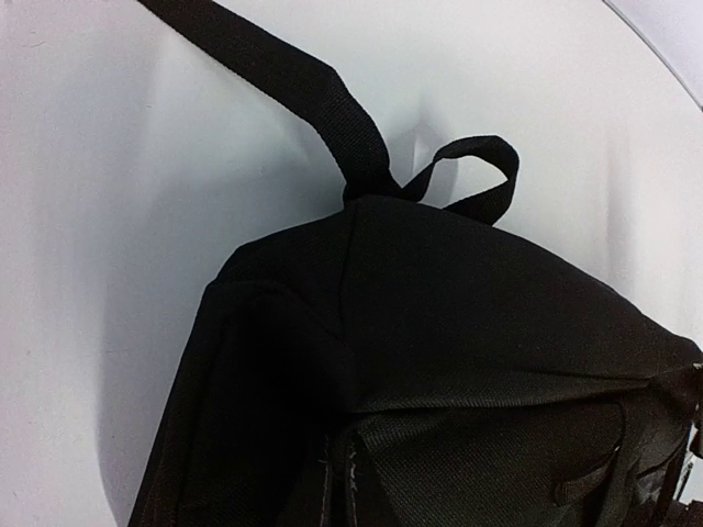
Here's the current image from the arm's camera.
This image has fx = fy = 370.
The spot at pixel (90, 91) is how far from the spot at pixel (668, 268)?
(1) 15.0 inches
(2) 23.1 inches
(3) 9.8 inches
(4) 6.4 inches
2
depth from camera for the spot at pixel (668, 268)
(1) 3.9 inches
(2) 13.9 inches
(3) 7.4 inches
(4) 2.1 inches
2
What's the z-distance of the spot at pixel (338, 115) from the camera?
(1) 6.9 inches
(2) 4.4 inches
(3) 2.8 inches
(4) 10.7 inches
1
Could you check if the spot at pixel (73, 107) is closer to the camera than 2 inches?
(1) No
(2) Yes
1
